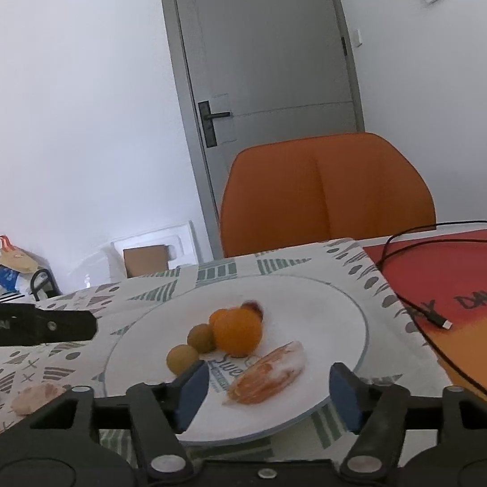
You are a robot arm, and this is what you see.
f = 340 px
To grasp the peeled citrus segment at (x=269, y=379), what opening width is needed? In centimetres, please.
2.8 centimetres.
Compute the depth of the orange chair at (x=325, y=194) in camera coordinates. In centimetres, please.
74.6 centimetres.
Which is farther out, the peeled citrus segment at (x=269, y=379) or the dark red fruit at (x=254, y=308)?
The dark red fruit.
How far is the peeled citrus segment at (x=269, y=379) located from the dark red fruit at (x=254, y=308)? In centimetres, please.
9.0 centimetres.
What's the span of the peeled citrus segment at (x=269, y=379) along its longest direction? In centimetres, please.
7.0 centimetres.
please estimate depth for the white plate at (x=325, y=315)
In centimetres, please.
27.9 centimetres.
